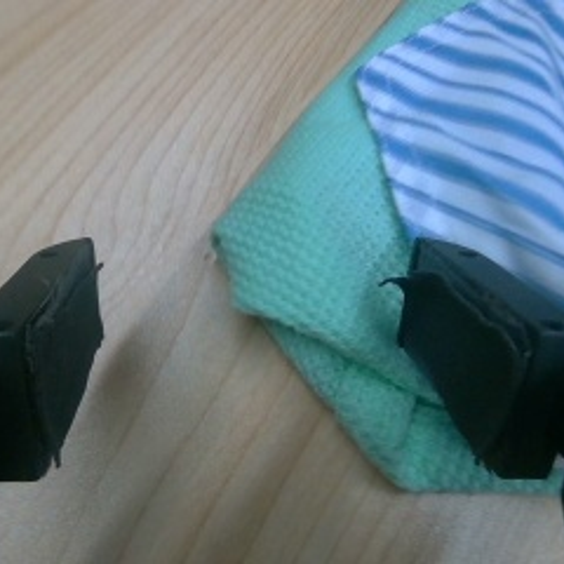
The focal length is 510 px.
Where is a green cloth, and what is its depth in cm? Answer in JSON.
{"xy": [311, 240], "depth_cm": 9.4}
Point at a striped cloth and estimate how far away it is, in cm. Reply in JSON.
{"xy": [539, 111], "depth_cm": 11.5}
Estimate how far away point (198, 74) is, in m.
0.147
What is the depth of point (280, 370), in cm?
11.3
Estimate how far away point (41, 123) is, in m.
0.139
